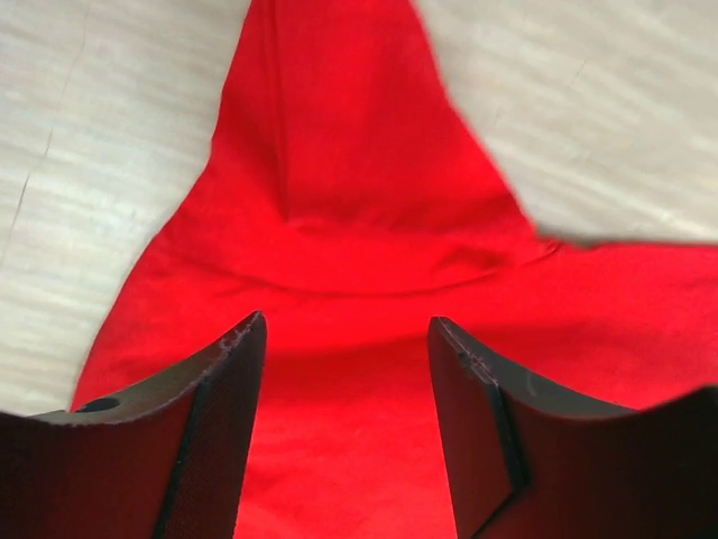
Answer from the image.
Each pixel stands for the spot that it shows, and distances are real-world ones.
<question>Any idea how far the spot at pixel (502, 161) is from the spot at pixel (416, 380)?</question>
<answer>12.5 centimeters.</answer>
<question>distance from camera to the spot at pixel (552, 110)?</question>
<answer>20.5 centimeters.</answer>
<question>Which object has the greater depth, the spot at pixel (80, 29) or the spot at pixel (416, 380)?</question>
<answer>The spot at pixel (416, 380).</answer>
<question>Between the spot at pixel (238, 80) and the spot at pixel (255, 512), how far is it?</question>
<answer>24.6 centimeters.</answer>
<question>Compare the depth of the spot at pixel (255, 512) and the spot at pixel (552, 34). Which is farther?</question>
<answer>The spot at pixel (255, 512).</answer>
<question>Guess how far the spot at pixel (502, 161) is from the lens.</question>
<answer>21.2 centimeters.</answer>
